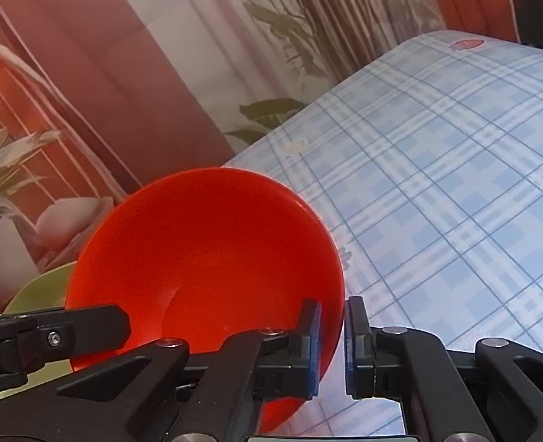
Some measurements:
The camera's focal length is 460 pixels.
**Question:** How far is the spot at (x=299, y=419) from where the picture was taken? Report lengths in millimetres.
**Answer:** 190 mm.

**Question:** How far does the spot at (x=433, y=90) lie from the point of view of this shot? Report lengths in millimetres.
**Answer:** 301 mm.

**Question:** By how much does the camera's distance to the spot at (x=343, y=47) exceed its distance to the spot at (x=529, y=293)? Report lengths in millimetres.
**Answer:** 319 mm.

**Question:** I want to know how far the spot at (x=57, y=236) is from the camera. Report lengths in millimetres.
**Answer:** 521 mm.

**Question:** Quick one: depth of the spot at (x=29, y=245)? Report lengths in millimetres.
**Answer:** 514 mm.

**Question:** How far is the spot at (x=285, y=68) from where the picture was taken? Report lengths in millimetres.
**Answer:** 489 mm.

